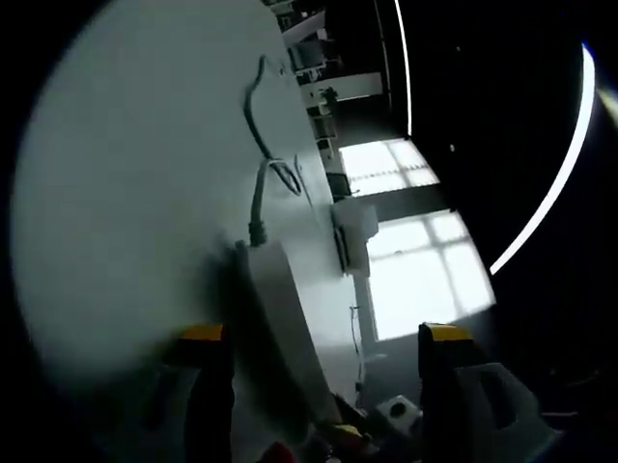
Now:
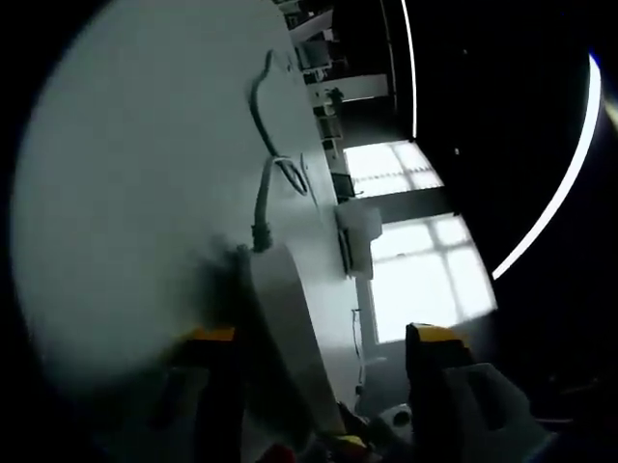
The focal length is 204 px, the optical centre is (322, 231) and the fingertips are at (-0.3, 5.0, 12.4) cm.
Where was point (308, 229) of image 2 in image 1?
[303, 228]
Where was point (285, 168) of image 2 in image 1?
[279, 170]
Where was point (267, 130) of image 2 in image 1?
[261, 134]
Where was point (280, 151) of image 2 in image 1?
[274, 154]
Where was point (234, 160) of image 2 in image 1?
[230, 164]
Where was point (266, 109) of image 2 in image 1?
[259, 114]
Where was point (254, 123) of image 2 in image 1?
[248, 128]
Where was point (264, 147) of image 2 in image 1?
[258, 150]
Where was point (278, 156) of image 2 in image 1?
[272, 159]
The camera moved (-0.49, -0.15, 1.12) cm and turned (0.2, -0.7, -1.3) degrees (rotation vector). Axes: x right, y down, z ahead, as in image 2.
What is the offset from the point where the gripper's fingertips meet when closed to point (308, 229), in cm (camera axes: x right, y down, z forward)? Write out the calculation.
Match in image 1: (303, 228)
Lens distortion: small
Without the rotation = (303, 228) rotated by (-0.2, 0.7, 1.3) degrees = (306, 228)
Disparity in x = 306 - 308 = -2 px, too small to triangulate
Estimated depth ≈ 37.8 cm
Right of the camera = (x - centre x) · depth / focal length = (308 - 322) · 37.8 / 204 = -2.6 cm
Down from the camera = (y - centre y) · depth / focal length = (229 - 231) · 37.8 / 204 = -0.4 cm
From the fingertips = (right, down, depth) - fingertips = (-2.6, -0.4, 37.8) - (-0.3, 5.0, 12.4) = (-2.3, -5.4, 25.4) cm
Between the fingers? no
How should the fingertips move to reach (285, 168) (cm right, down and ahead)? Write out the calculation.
Match in image 1: (279, 170)
Lens distortion: small
Without the rotation = (279, 170) rotated by (-0.2, 0.7, 1.3) degrees = (283, 170)
Disparity in x = 283 - 285 = -2 px, too small to triangulate
Estimated depth ≈ 27.2 cm
Right of the camera ≈ -5.1 cm
Down from the camera ≈ -8.8 cm
From the fingertips = (right, down, depth) - fingertips = (-5.1, -8.8, 27.2) - (-0.3, 5.0, 12.4) = (-4.8, -13.8, 14.8) cm
Between the fingers? no
